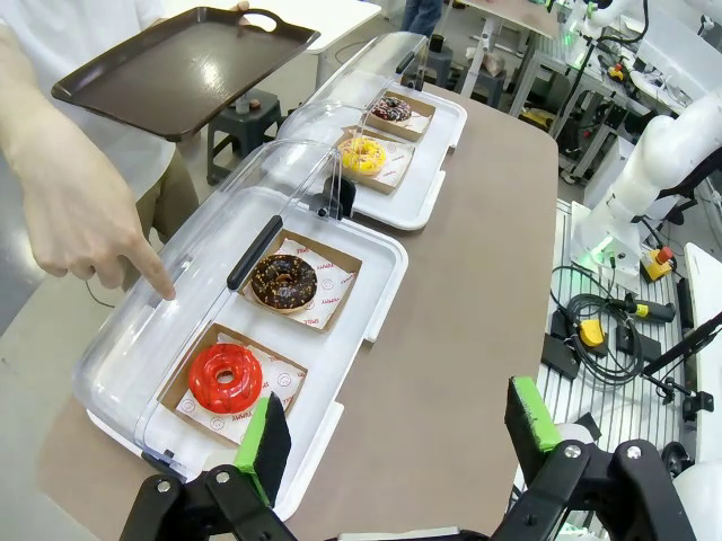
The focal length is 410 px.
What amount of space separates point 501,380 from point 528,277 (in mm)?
211

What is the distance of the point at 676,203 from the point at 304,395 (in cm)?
245.2

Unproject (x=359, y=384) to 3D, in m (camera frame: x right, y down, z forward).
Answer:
(-0.001, 0.145, 0.530)

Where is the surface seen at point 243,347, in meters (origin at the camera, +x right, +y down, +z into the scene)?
(-0.153, 0.094, 0.514)

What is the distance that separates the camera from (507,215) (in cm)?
76.0

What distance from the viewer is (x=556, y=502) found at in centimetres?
7.7

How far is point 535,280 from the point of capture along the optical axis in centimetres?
68.2

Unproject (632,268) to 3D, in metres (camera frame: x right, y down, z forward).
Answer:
(0.709, -0.019, 0.902)

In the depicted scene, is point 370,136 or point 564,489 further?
point 370,136

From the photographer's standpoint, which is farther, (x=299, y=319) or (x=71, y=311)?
(x=71, y=311)

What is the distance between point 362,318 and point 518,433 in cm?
45.2

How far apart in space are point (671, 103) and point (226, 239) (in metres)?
2.447

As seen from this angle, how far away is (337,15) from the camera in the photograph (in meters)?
1.275

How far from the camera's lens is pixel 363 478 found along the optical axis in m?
0.462

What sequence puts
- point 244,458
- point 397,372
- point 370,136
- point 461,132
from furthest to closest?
point 461,132
point 370,136
point 397,372
point 244,458

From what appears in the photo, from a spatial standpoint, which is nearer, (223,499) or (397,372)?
(223,499)

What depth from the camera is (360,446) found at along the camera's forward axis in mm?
485

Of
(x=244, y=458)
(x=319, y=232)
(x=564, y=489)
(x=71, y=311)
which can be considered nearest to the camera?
(x=564, y=489)

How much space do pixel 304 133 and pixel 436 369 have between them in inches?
15.19

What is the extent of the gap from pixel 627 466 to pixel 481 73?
2.686 m

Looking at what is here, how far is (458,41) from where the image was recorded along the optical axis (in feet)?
10.801

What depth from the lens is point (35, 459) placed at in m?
1.040

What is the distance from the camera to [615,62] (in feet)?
6.803
